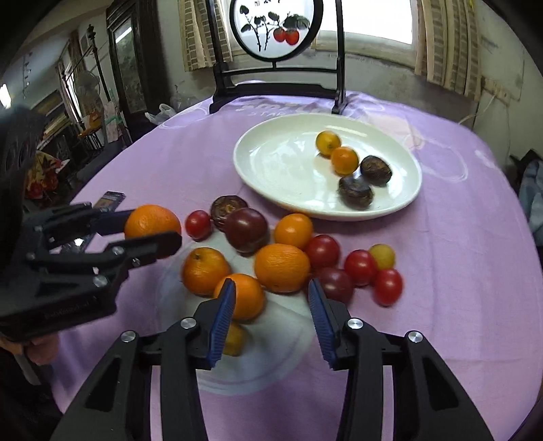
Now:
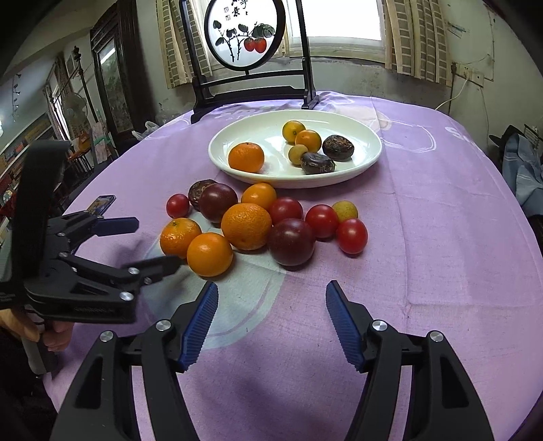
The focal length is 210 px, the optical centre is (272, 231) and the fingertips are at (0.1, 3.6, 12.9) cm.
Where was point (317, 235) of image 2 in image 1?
[354, 284]
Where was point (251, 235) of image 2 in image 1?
[287, 282]
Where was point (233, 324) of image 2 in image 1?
[262, 371]
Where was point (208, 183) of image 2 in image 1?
[233, 201]
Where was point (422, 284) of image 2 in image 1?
[442, 338]
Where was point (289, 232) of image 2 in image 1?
[330, 286]
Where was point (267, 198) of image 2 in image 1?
[304, 233]
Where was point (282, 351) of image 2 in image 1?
[310, 398]
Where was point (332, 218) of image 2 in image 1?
[372, 267]
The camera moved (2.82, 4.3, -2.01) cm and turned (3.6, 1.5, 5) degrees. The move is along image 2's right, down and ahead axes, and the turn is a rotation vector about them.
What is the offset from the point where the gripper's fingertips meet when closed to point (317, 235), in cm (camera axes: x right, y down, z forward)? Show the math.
Same point in image 1: (354, 284)
Lens distortion: small
With the camera's turn undone = (354, 284) rotated by (-3.6, -1.5, -5) degrees = (354, 290)
Parallax in y = 290 − 235 = 55 px
Pixels from centre = 290 − 231 = 59 px
Depth = (focal length × move down − pixels from centre × move ahead) / parallax = (210 × 4.3 − 59 × (-2.01)) / 55 = (903 − (-118.59)) / 55 = 1021.59 / 55 = 18.6 cm
Right of the camera = (x − centre x) × depth / focal length = (317 − 272) × 18.6 / 210 = 4.0 cm
Down from the camera = (y − centre y) × depth / focal length = (235 − 231) × 18.6 / 210 = 0.4 cm
Offset = (right, down, depth) − fingertips = (4.0, 0.4, 18.6) − (0.1, 3.6, 12.9) = (3.9, -3.2, 5.7) cm
Between the fingers? no
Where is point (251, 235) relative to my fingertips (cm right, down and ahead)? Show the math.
Same point in image 1: (287, 282)
Lens distortion: small
With the camera's turn undone = (287, 282) rotated by (-3.6, -1.5, -5) degrees = (287, 295)
Parallax in y = 295 − 235 = 60 px
Pixels from centre = 295 − 231 = 64 px
Depth = (focal length × move down − pixels from centre × move ahead) / parallax = (210 × 4.3 − 64 × (-2.01)) / 60 = (903 − (-128.64)) / 60 = 1031.64 / 60 = 17.2 cm
Right of the camera = (x − centre x) × depth / focal length = (251 − 272) × 17.2 / 210 = -1.7 cm
Down from the camera = (y − centre y) × depth / focal length = (235 − 231) × 17.2 / 210 = 0.3 cm
Offset = (right, down, depth) − fingertips = (-1.7, 0.3, 17.2) − (0.1, 3.6, 12.9) = (-1.8, -3.3, 4.3) cm
Between the fingers? no
